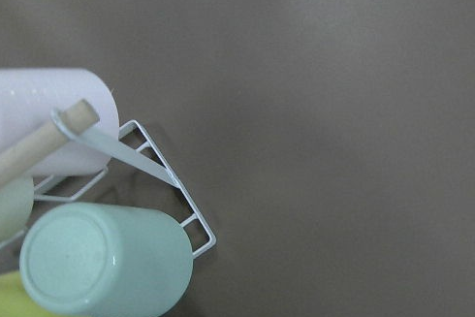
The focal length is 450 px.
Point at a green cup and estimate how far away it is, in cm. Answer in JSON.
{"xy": [111, 263], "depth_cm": 23.5}
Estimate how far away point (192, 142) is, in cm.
41.2
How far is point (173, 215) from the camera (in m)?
0.40
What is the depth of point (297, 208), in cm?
39.5
